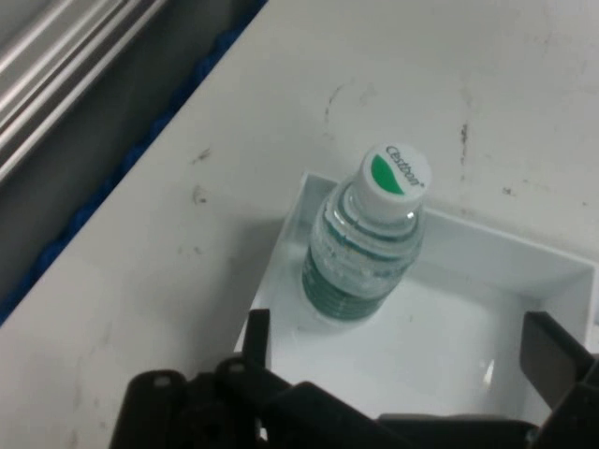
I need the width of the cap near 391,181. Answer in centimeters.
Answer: Approx. 3.2 cm.
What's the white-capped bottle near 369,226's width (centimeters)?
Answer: Approx. 5.9 cm.
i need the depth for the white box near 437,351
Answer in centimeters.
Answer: Approx. 40.8 cm.
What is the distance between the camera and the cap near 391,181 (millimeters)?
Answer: Approx. 265 mm.
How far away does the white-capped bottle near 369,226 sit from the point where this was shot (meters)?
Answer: Approx. 0.286 m.
